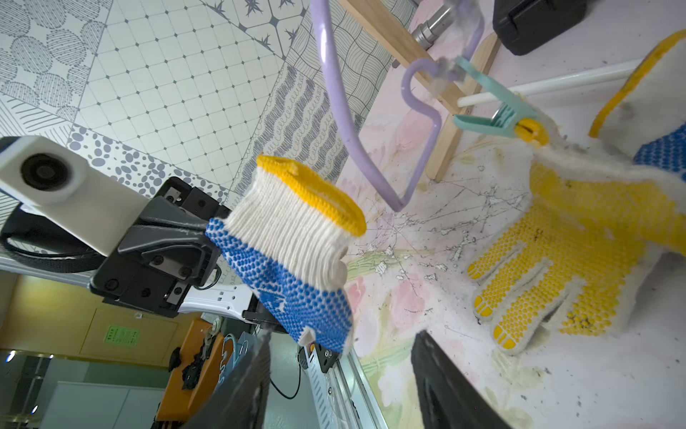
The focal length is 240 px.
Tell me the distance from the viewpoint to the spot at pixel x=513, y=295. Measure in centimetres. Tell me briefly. The spot at pixel x=513, y=295 sits 21.9 cm from the camera.
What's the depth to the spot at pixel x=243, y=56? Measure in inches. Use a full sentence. In camera coordinates, the spot at pixel x=243, y=56 has a depth of 23.1 in.
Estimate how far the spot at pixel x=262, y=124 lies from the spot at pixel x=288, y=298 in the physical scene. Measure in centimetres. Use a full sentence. The real-world distance between the spot at pixel x=288, y=298 and the spot at pixel x=262, y=124 is approximately 59.2 cm.
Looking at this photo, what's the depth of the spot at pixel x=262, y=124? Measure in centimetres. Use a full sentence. Relative to the camera, the spot at pixel x=262, y=124 sits at a depth of 64.5 cm.
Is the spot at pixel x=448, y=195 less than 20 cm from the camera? Nope.
